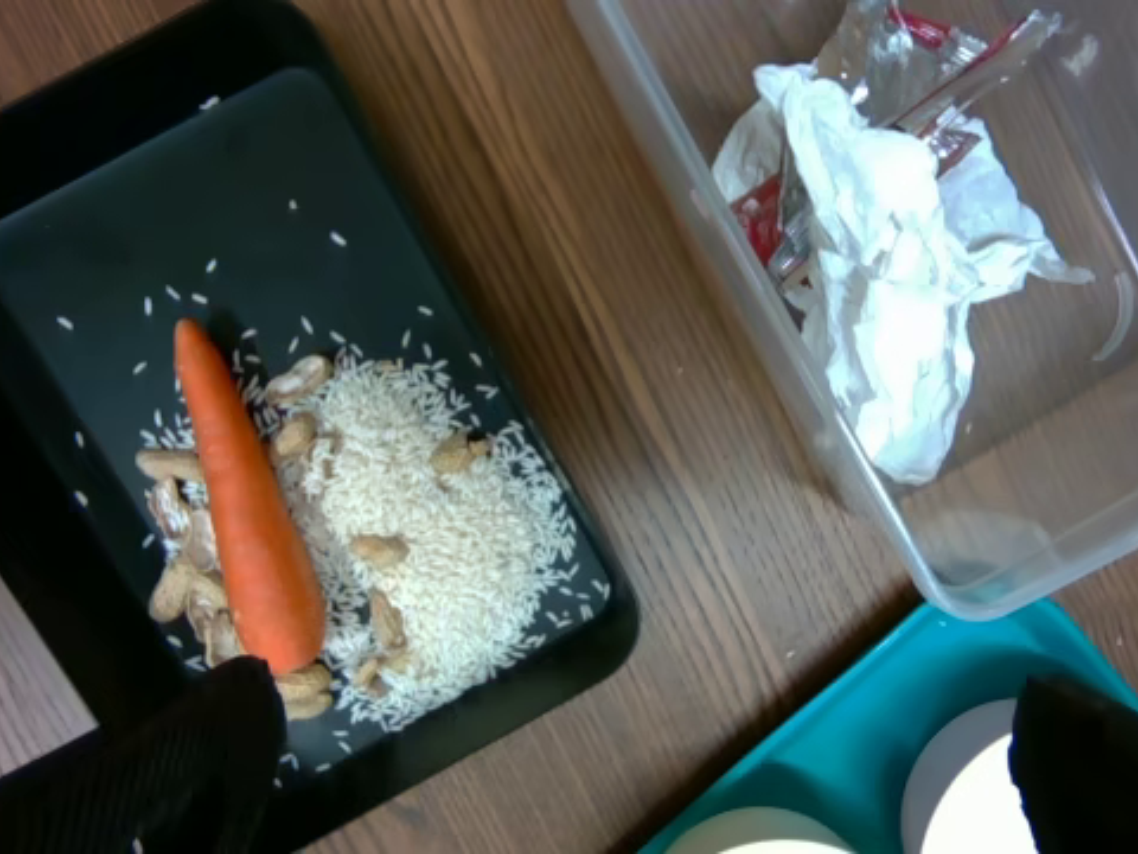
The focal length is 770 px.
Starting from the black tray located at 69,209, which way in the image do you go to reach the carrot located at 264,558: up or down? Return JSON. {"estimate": "down"}
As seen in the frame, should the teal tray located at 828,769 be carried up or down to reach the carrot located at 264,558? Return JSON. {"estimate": "up"}
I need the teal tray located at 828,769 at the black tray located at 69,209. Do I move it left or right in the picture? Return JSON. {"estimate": "left"}
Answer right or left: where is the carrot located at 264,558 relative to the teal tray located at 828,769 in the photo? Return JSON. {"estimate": "left"}
